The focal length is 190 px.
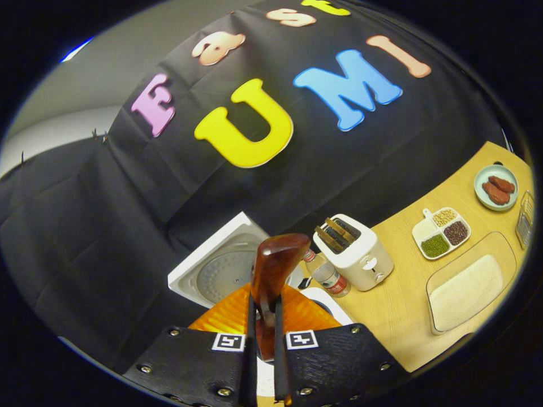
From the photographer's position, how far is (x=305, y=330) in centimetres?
6.4

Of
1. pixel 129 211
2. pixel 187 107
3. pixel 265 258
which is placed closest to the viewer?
pixel 265 258

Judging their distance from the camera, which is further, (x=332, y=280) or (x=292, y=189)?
(x=292, y=189)

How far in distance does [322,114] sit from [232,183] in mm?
407

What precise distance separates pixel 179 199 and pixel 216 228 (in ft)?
0.662

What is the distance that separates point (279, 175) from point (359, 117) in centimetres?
35.8

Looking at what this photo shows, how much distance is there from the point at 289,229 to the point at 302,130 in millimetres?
402

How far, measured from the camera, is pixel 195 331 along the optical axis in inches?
2.28

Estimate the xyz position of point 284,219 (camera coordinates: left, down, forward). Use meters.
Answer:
(-0.049, 0.067, 0.660)

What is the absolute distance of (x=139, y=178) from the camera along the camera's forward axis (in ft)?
2.059

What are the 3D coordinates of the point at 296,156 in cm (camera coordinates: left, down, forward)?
(-8.0, -17.1, 56.7)

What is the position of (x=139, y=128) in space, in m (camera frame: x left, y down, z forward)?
(0.578, -0.385, 0.576)

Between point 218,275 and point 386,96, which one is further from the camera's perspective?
point 386,96

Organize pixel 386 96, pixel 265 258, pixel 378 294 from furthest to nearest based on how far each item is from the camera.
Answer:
pixel 386 96
pixel 378 294
pixel 265 258

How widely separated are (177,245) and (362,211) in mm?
796

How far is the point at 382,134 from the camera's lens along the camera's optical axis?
481 millimetres

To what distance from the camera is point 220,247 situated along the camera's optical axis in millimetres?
289

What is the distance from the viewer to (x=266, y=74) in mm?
460

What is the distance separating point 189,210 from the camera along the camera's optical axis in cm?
67.9

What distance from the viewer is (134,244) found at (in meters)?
0.650

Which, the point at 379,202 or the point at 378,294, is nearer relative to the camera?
the point at 378,294

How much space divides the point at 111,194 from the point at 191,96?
618 mm

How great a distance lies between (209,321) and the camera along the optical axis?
0.075 m
